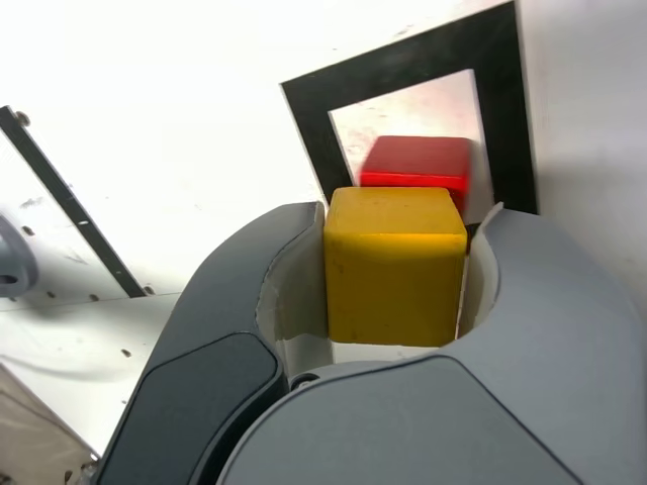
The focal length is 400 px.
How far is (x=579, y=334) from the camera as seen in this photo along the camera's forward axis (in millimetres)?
64

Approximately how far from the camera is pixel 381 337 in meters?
0.119

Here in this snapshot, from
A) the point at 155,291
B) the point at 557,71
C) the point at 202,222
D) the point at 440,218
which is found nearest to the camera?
the point at 440,218

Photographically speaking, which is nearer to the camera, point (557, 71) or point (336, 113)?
point (557, 71)

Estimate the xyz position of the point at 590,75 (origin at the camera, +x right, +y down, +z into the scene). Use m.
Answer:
(0.099, -0.062, 0.143)

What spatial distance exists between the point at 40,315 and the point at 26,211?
133 millimetres

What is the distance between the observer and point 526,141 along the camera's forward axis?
0.533 ft

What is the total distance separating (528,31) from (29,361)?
0.537 meters

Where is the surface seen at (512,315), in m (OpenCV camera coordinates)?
(0.033, 0.013, 0.068)

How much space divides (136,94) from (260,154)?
7.2cm

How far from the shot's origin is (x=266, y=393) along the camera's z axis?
2.55 inches

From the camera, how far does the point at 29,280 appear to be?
1.056ft

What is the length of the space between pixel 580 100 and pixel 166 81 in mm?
183

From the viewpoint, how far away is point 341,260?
110mm

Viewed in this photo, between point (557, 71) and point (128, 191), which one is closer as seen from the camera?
point (557, 71)

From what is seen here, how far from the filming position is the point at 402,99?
16.7cm

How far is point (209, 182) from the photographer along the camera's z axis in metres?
0.222
